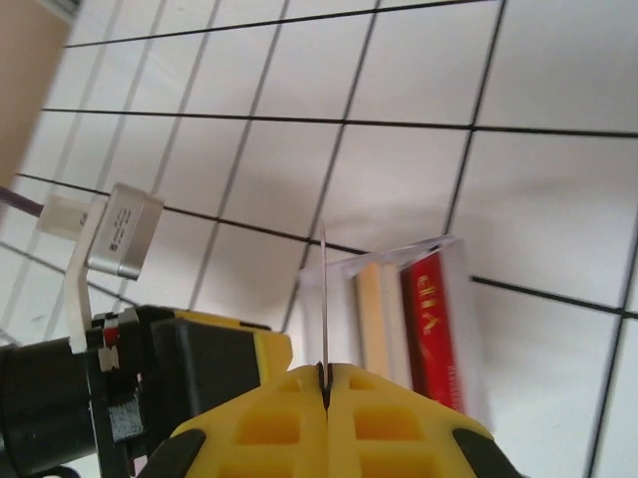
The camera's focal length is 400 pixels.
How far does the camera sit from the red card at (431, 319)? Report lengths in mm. 191 millimeters
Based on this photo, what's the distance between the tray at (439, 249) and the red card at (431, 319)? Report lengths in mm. 34 millimeters
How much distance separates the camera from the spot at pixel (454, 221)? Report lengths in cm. 25.8 centimeters
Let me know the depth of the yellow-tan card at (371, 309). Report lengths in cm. 21.8 centimeters
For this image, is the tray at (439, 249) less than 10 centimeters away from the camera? nope
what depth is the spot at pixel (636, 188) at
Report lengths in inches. 8.5 inches
